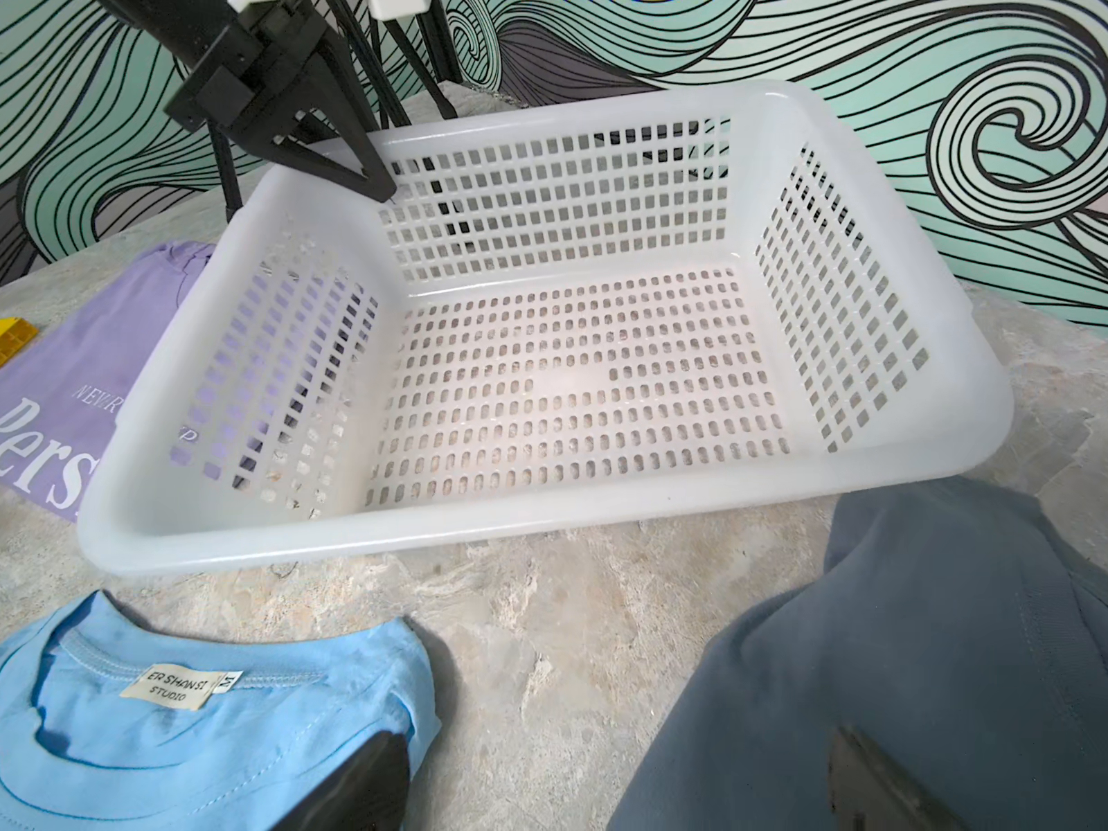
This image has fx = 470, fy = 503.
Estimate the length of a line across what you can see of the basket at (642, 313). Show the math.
Real size ≈ 35.9 cm
Edges: (145, 368), (947, 268)
Apparent size = √((947 - 145)² + (368 - 268)²) = 808 px
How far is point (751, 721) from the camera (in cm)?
20.1
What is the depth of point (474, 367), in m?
0.336
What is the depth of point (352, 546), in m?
0.170
